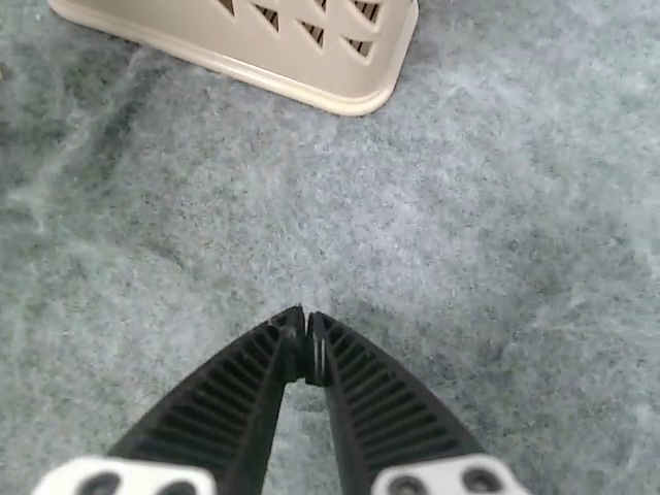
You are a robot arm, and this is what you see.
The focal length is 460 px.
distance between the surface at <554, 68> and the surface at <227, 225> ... 5.9 inches
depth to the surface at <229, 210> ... 6.5 inches
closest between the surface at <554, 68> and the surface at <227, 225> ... the surface at <227, 225>
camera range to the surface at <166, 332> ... 6.0 inches
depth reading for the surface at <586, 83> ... 7.7 inches
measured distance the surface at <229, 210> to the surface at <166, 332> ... 1.8 inches
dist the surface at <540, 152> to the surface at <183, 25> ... 5.7 inches
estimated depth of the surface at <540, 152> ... 7.3 inches
